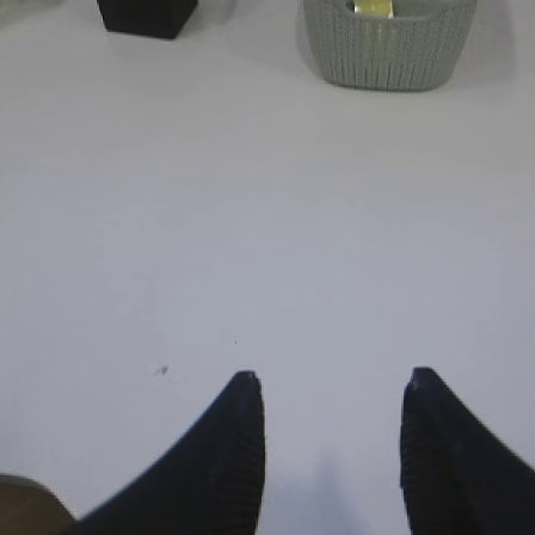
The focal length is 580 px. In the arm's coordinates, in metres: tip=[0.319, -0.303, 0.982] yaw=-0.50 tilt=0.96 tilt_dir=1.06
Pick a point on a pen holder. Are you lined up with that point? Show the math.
Pen holder: pixel (406, 53)
Going straight down, the gripper lands at: (320, 524)
Gap right in the image ≈ 0.076 m
Gap up in the image ≈ 0.360 m
Image right, in the arm's axes = (cos(yaw), sin(yaw)) = (cos(-0.50), sin(-0.50)) = (0.878, -0.479)
Image up, in the arm's axes = (-sin(yaw), cos(yaw)) = (0.479, 0.878)
Move = gap right · image right + gap up · image up = 0.076 · (0.878, -0.479) + 0.360 · (0.479, 0.878) = (0.239, 0.280) m
Goal = tip + move = (0.319, -0.303) + (0.239, 0.280) = (0.558, -0.023) m
Length of the move = √(0.239² + 0.280²) = 0.368 m
Lined up (within 0.02 m)? 0.368 ≥ 0.02, so no
